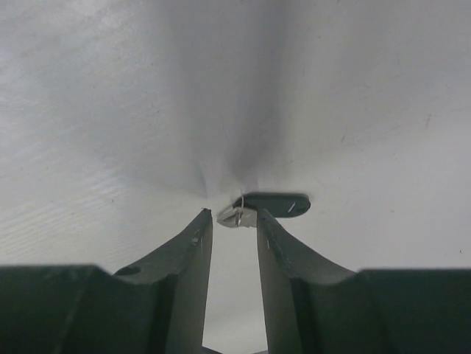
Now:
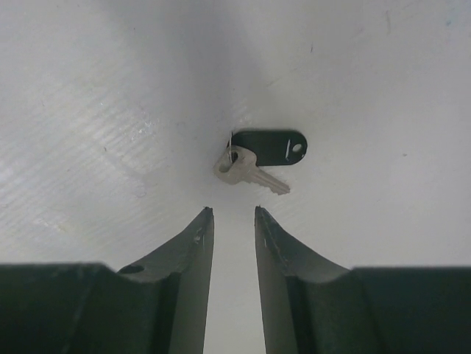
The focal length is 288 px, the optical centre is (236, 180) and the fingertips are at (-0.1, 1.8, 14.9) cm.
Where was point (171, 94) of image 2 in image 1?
[186, 165]
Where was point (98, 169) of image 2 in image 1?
[103, 213]
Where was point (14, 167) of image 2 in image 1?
[14, 210]
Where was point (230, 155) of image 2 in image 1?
[235, 209]
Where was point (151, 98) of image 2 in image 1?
[166, 167]
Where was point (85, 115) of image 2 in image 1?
[93, 177]
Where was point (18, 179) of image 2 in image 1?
[18, 218]
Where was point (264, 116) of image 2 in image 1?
[275, 182]
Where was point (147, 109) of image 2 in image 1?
[159, 175]
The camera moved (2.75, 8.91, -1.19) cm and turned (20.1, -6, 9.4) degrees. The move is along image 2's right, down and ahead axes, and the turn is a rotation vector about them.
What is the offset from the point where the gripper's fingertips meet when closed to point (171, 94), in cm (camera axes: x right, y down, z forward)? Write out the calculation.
In image 1: (186, 165)
Lens distortion: small
Without the rotation = (186, 165) rotated by (-20.1, 6, -9.4) degrees = (222, 274)
Disparity in y = 274 - 94 = 180 px
Pixels from centre = 274 - 180 = 94 px
Depth = (focal length · move down - pixels from centre · move ahead) / disparity = (288 · 8.91 - 94 · (-1.19)) / 180 = (2566.08 - (-111.86)) / 180 = 2677.94 / 180 = 14.9 cm
Right of the camera = (x - centre x) · depth / focal length = (171 - 236) · 14.9 / 288 = -3.4 cm
Down from the camera = (y - centre y) · depth / focal length = (94 - 180) · 14.9 / 288 = -4.4 cm
From the fingertips = (right, down, depth) - fingertips = (-3.4, -4.4, 14.9) - (-0.1, 1.8, 14.9) = (-3.3, -6.2, 0.0) cm
Between the fingers? no
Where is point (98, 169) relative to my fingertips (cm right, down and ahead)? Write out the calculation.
In image 1: (103, 213)
Lens distortion: small
Without the rotation = (103, 213) rotated by (-20.1, 6, -9.4) degrees = (141, 342)
Disparity in y = 342 - 169 = 173 px
Pixels from centre = 342 - 180 = 162 px
Depth = (focal length · move down - pixels from centre · move ahead) / disparity = (288 · 8.91 - 162 · (-1.19)) / 173 = (2566.08 - (-192.78)) / 173 = 2758.86 / 173 = 15.9 cm
Right of the camera = (x - centre x) · depth / focal length = (98 - 236) · 15.9 / 288 = -7.6 cm
Down from the camera = (y - centre y) · depth / focal length = (169 - 180) · 15.9 / 288 = -0.6 cm
From the fingertips = (right, down, depth) - fingertips = (-7.6, -0.6, 15.9) - (-0.1, 1.8, 14.9) = (-7.5, -2.4, 1.0) cm
Between the fingers? no
